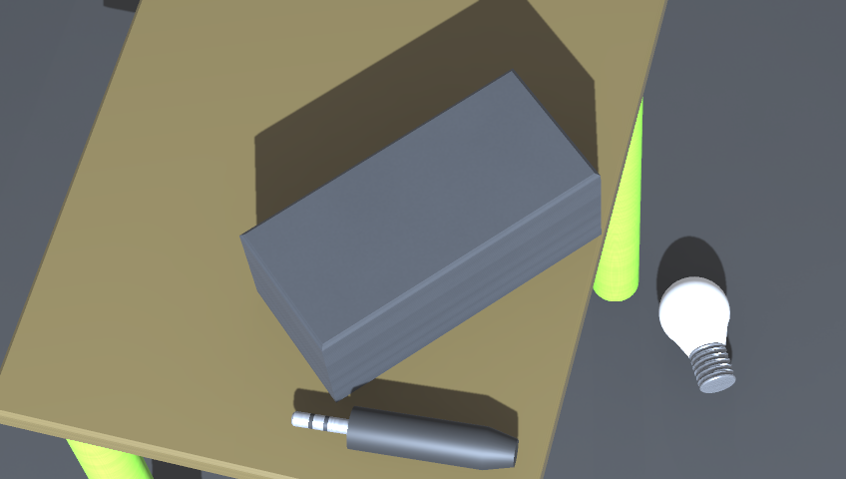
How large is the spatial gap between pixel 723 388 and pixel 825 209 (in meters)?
0.075

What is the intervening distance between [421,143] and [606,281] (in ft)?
0.670

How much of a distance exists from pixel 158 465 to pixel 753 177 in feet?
0.705

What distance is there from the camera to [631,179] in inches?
25.93

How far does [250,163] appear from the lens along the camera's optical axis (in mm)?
563

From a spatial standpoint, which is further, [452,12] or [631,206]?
[631,206]

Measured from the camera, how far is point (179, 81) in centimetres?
57.5

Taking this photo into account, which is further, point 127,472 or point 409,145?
point 127,472

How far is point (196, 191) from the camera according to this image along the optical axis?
560mm

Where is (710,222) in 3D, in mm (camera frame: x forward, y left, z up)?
(740, -94, 6)

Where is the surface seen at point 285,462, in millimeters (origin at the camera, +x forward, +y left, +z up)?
(526, 32, -52)

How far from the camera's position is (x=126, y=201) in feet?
1.839

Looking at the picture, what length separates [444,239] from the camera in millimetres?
514

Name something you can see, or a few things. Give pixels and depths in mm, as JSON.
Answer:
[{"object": "plug", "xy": [418, 437], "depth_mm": 516}]

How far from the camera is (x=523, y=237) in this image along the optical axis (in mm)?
520

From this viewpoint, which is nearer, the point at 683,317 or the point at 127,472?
the point at 127,472

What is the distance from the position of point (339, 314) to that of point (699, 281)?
8.91 inches

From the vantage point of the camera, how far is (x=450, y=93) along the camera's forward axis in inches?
22.35
